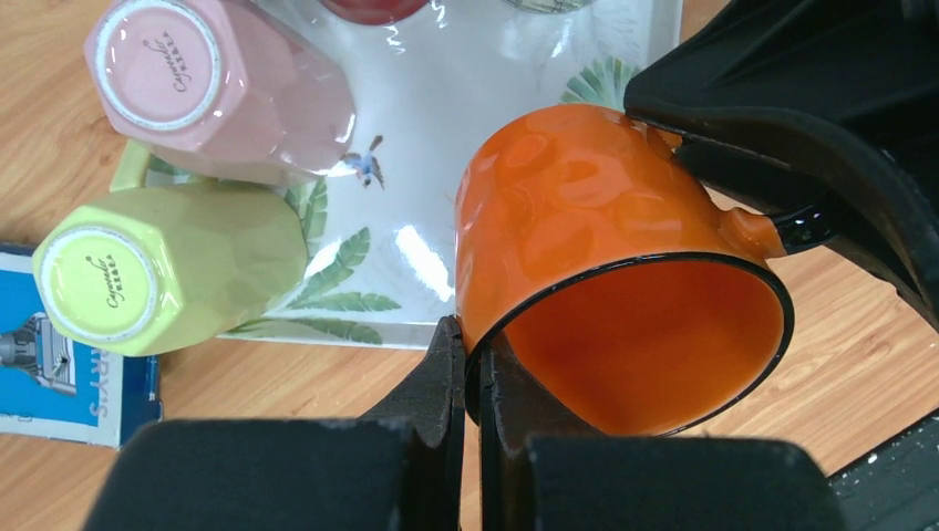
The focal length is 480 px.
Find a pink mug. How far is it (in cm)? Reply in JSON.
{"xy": [229, 96], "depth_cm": 17.8}
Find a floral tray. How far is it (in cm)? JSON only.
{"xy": [484, 60], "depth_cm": 28.0}
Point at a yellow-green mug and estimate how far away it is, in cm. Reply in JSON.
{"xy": [167, 262], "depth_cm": 18.9}
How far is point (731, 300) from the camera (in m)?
0.146
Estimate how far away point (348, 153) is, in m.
0.289
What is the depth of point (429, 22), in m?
0.277
